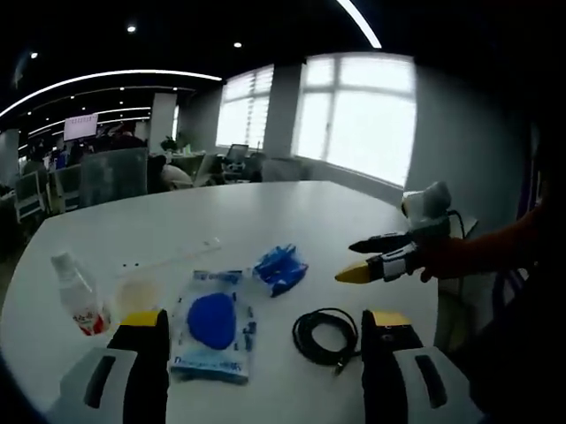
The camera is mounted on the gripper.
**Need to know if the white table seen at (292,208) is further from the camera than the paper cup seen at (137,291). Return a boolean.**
true

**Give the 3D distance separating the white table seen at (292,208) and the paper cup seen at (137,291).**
roughly 0.62 meters

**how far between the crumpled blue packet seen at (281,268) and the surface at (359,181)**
roughly 2.15 meters

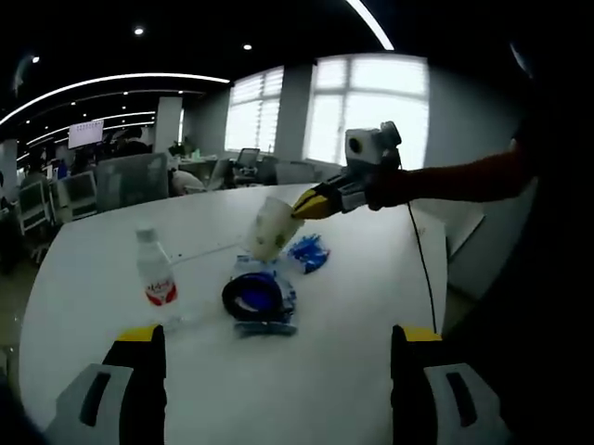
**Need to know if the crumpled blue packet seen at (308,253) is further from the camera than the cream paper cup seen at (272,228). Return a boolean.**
true

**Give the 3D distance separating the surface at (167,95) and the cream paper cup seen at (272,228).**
roughly 6.16 meters

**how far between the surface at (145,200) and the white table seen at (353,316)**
roughly 1.15 meters

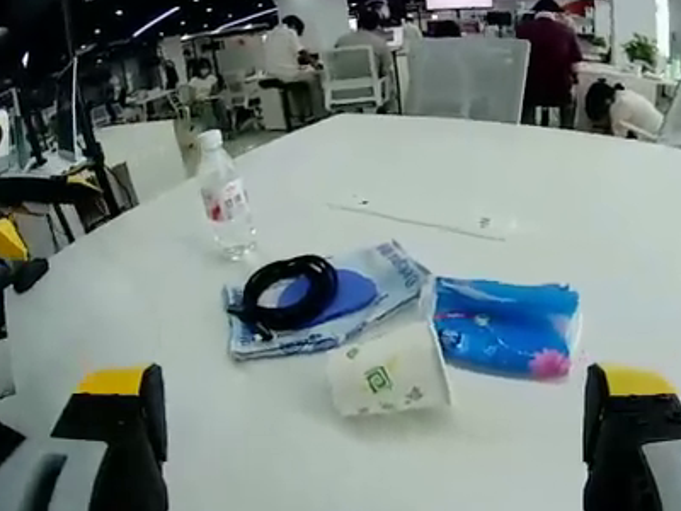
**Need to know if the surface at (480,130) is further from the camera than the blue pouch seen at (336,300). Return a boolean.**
true

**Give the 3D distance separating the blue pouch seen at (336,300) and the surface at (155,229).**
roughly 0.47 meters

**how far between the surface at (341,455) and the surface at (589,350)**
roughly 0.25 meters

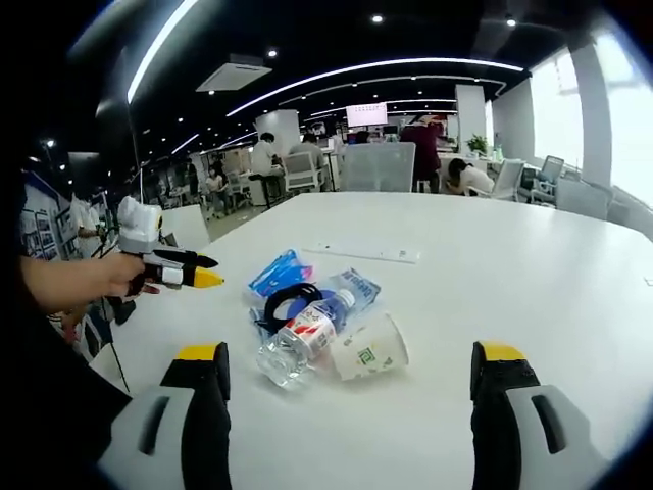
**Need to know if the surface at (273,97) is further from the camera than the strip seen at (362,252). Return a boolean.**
true

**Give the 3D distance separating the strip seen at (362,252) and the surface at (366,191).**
roughly 0.78 meters

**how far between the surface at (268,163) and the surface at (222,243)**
roughly 3.57 meters

